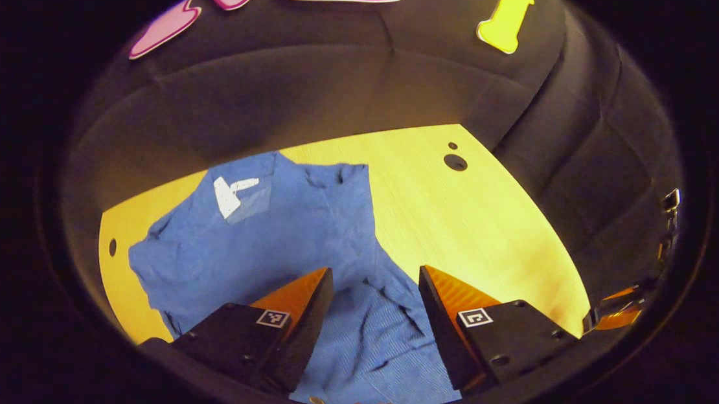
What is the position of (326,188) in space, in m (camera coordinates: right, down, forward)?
(-0.054, -0.024, 0.331)

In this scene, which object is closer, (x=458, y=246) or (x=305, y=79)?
(x=305, y=79)

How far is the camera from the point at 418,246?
0.30 m

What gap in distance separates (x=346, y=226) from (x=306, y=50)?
283 mm

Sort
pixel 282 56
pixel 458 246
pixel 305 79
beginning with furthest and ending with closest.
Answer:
1. pixel 458 246
2. pixel 305 79
3. pixel 282 56

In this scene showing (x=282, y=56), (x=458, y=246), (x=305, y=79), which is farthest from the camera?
(x=458, y=246)

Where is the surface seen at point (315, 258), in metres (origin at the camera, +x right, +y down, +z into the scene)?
(-0.061, 0.087, 0.266)

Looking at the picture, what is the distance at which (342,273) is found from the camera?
0.25 metres

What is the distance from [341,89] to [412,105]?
0.16m

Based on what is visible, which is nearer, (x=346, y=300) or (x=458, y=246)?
(x=346, y=300)

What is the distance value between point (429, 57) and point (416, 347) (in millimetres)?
493

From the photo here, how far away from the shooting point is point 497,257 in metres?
0.30

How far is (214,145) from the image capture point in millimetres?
281

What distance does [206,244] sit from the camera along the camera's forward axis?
0.847ft

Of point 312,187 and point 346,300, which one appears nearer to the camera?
point 346,300

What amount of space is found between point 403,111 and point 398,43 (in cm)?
18.6

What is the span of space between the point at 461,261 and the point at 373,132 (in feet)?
1.12

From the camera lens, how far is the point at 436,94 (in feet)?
1.15

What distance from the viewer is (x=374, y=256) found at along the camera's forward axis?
0.882 feet

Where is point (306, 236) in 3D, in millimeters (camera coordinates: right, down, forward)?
(-76, 56, 285)

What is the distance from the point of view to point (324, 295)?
12.1 centimetres

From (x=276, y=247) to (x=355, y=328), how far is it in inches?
6.48

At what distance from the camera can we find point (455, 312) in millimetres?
80
